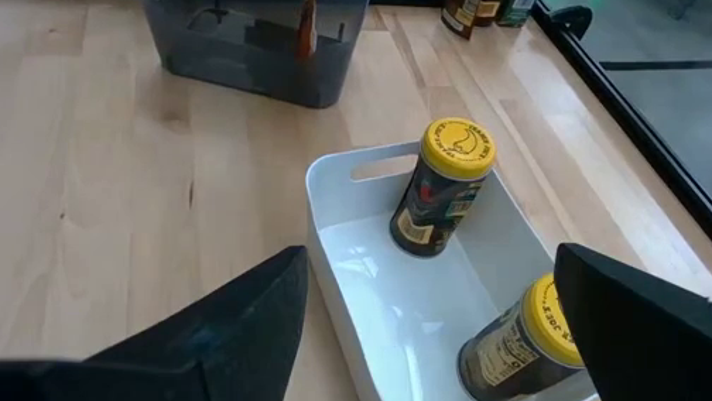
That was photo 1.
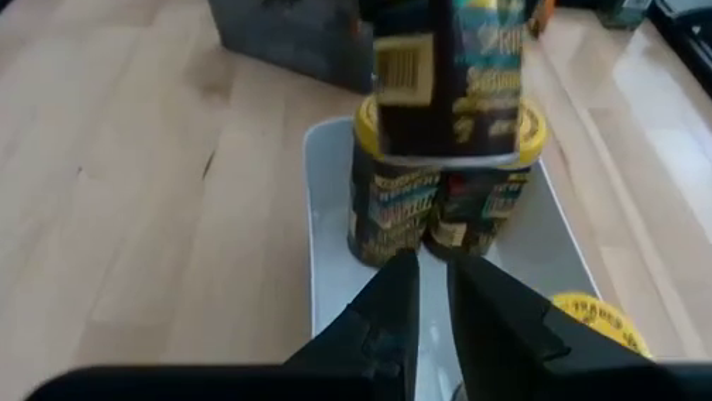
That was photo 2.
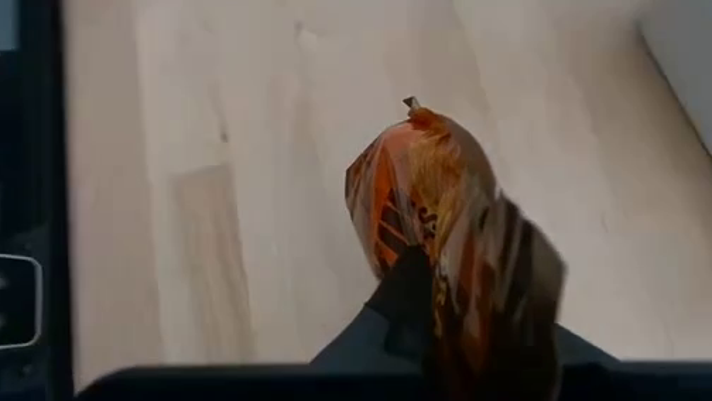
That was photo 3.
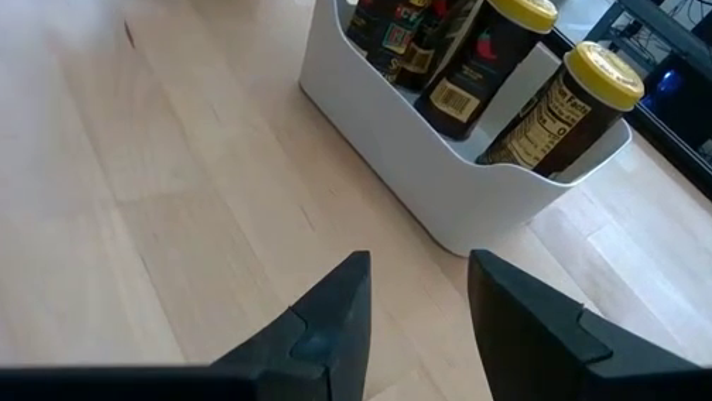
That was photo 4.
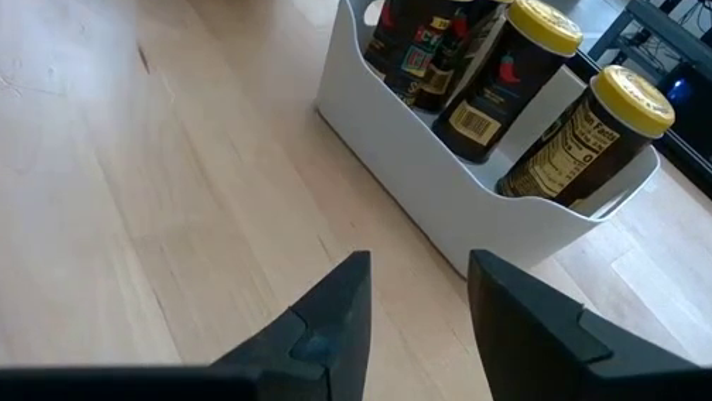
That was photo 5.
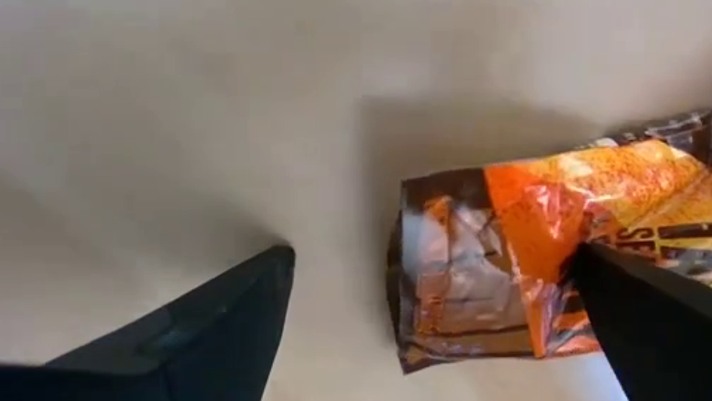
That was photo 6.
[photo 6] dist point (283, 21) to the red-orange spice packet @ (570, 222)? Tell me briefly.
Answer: Somewhere around 2.8 in.
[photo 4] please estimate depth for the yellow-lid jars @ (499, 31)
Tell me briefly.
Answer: I'd estimate 10.8 in.
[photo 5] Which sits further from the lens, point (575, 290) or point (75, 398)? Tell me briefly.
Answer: Point (575, 290).
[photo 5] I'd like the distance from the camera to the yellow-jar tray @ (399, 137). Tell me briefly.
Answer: Depth: 10.2 in.
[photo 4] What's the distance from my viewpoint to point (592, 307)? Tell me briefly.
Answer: 11.5 in or so.
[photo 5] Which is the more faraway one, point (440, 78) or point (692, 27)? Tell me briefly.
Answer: Point (692, 27) is deeper.
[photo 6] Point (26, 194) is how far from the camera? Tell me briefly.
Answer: About 3.7 in from the camera.
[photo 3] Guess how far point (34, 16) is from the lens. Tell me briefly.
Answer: It's 11.6 in away.
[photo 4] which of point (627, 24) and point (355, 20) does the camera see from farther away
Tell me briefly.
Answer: Point (627, 24) is more distant.
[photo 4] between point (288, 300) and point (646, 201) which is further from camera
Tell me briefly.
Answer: Point (646, 201), it's more distant.
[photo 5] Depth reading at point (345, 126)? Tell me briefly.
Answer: 11.5 in or so.
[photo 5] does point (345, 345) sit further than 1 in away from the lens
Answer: Yes.
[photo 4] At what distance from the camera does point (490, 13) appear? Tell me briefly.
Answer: The depth is 10.8 in.
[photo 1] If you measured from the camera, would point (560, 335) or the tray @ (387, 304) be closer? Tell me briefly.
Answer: The closer one is point (560, 335).
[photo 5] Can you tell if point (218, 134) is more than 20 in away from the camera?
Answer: No.
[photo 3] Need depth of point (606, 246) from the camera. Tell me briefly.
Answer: Point (606, 246) sits about 8.4 in away.
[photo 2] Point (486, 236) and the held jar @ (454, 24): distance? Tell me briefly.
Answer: ~7.0 in
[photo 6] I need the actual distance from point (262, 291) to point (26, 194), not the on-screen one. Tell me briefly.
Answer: About 2.0 in, straight-line.
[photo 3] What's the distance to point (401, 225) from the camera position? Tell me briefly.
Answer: That's 4.6 in.
